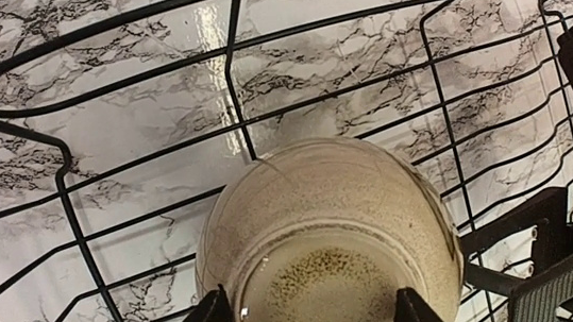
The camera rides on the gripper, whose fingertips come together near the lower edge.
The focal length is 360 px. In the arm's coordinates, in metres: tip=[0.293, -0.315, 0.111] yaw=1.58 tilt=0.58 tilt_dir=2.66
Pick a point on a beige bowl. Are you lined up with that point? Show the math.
Beige bowl: at (329, 224)
Going straight down, the gripper lands at: (307, 300)
Error right in the picture: about 0.006 m
Error up in the picture: about 0.024 m
Picture right, in the arm's axes = (cos(yaw), sin(yaw)) = (cos(1.58), sin(1.58)) = (-0.009, 1.000)
Picture up, in the arm's axes = (-sin(yaw), cos(yaw)) = (-1.000, -0.009)
Move = error right * picture right + error up * picture up = 0.006 * (-0.009, 1.000) + 0.024 * (-1.000, -0.009) = (-0.024, 0.006) m
Target = tip + move = (0.293, -0.315) + (-0.024, 0.006) = (0.269, -0.309) m
Length of the move = sqrt((-0.024)^2 + 0.006^2) = 0.025 m
Lined up (within 0.02 m)? 0.025 >= 0.02, so no
